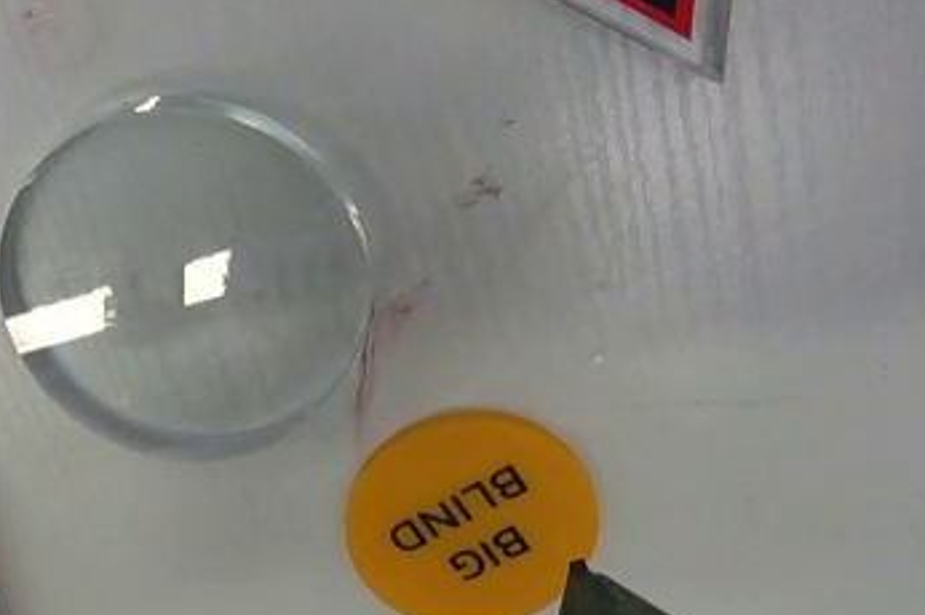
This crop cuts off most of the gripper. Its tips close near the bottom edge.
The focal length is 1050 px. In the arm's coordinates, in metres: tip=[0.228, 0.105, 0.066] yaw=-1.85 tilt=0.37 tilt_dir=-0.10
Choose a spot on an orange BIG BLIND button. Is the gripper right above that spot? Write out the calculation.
Orange BIG BLIND button: at (474, 506)
Where the gripper would land: (303, 431)
Gap right in the image ≈ 0.032 m
Gap up in the image ≈ -0.015 m
Image right, in the arm's axes = (cos(yaw), sin(yaw)) = (cos(-1.85), sin(-1.85)) = (-0.276, -0.961)
Image up, in the arm's axes = (-sin(yaw), cos(yaw)) = (0.961, -0.276)
Move = gap right × image right + gap up × image up = 0.032 × (-0.276, -0.961) + (-0.015) × (0.961, -0.276) = (-0.023, -0.027) m
Target = tip + move = (0.228, 0.105) + (-0.023, -0.027) = (0.205, 0.078) m
Distance to move = √((-0.023)² + (-0.027)²) = 0.035 m
Lined up (within 0.02 m)? 0.035 ≥ 0.02, so no
